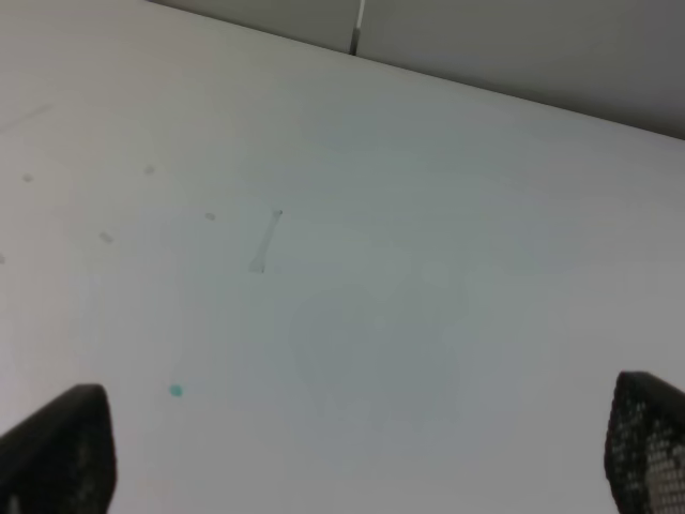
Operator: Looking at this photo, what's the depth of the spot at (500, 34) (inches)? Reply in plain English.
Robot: In this image, the depth of the spot at (500, 34) is roughly 24.3 inches.
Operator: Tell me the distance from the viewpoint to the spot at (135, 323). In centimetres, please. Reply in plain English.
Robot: In camera coordinates, the spot at (135, 323) has a depth of 43.0 centimetres.
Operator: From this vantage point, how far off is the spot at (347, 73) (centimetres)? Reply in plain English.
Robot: Relative to the camera, the spot at (347, 73) sits at a depth of 65.1 centimetres.
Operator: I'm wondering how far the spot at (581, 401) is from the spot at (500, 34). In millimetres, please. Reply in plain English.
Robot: In the real scene, the spot at (500, 34) and the spot at (581, 401) are separated by 352 millimetres, point to point.
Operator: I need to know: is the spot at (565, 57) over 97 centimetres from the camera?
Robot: No.
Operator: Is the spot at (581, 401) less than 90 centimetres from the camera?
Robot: Yes.
